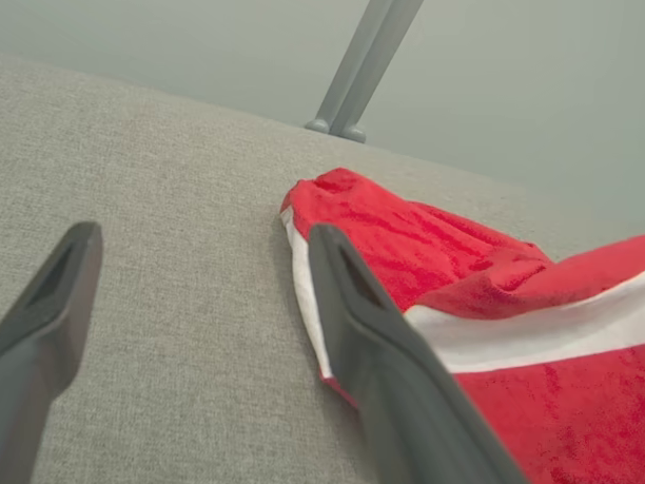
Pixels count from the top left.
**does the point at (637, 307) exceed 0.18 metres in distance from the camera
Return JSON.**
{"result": true}

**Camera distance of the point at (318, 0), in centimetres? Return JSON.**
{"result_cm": 67.3}

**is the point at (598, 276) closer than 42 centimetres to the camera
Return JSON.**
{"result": true}

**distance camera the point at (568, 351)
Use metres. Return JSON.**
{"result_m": 0.234}

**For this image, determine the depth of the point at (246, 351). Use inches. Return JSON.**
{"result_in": 9.1}

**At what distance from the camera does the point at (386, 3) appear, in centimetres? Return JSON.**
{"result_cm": 70.4}

